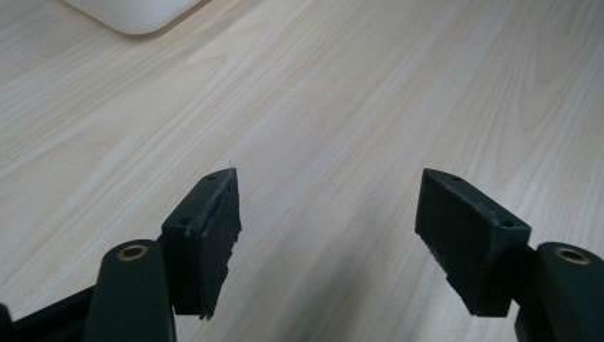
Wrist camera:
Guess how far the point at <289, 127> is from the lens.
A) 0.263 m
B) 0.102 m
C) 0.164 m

C

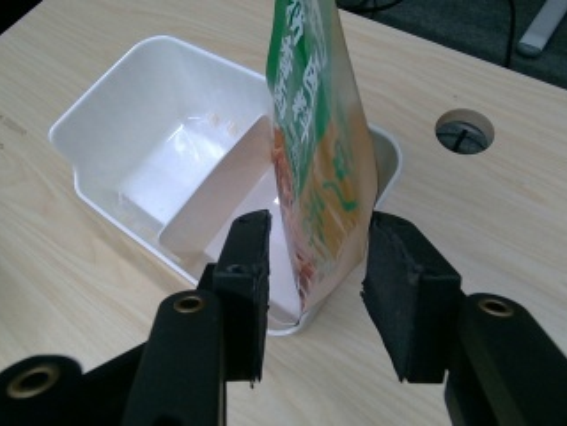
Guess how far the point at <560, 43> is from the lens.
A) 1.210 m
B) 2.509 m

A

